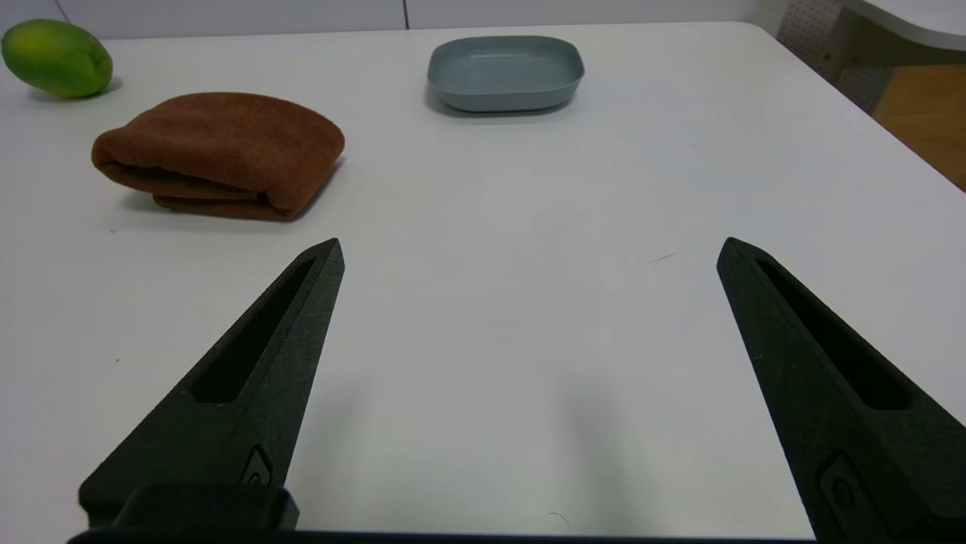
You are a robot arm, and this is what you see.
The true width of the towel seen at <219, 151> is 8.4 centimetres.
The dish seen at <506, 72> and the worktop seen at <528, 326> differ in depth, and the closer of them is the worktop.
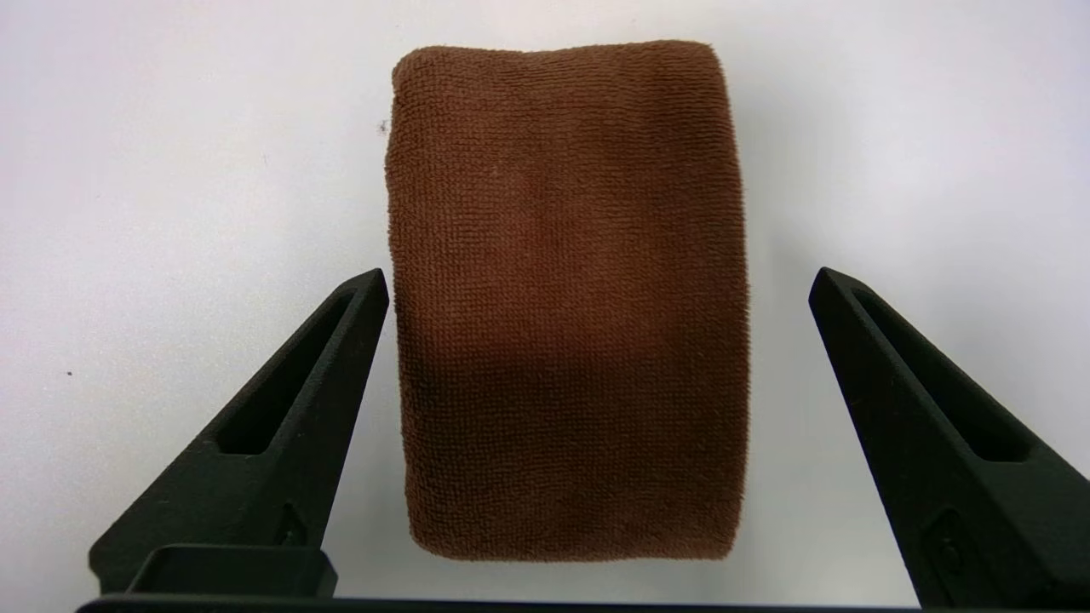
The true width of the dark brown folded towel seen at <565, 214> is 8.0 centimetres.
